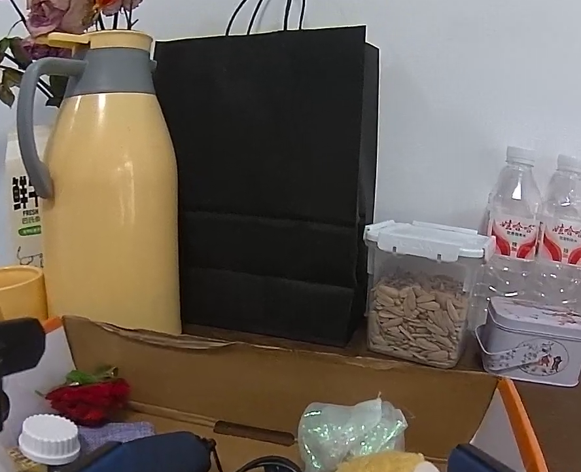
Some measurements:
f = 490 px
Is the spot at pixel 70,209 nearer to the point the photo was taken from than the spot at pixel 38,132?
Yep.
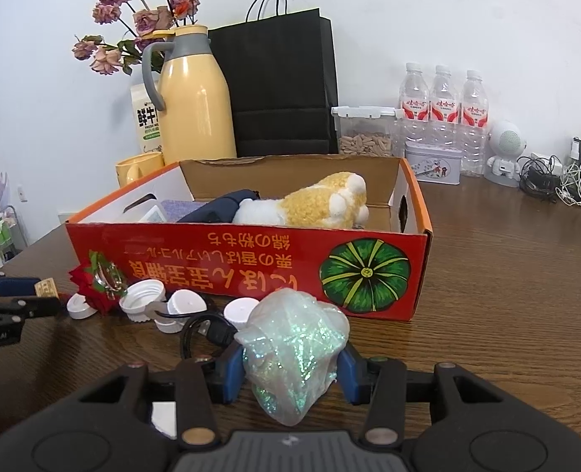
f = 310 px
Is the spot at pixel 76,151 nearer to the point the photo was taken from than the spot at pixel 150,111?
Nope.
